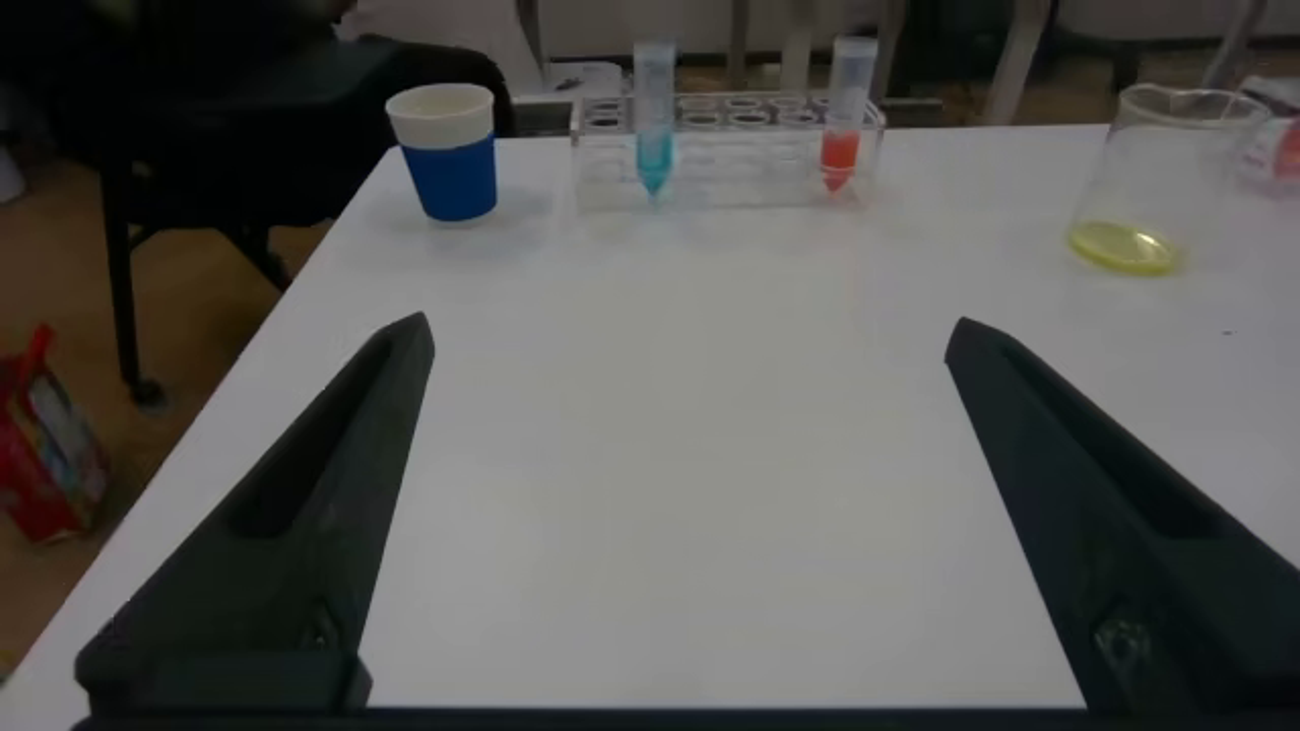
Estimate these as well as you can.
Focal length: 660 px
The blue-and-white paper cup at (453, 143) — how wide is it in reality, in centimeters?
Approximately 6.3 centimeters.
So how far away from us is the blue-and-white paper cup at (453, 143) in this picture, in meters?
That's 0.467 meters.
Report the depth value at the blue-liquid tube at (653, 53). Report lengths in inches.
18.4 inches.
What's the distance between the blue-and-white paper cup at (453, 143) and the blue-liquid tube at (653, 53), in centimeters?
I'd say 15.6 centimeters.
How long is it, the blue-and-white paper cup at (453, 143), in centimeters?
That's around 10.2 centimeters.
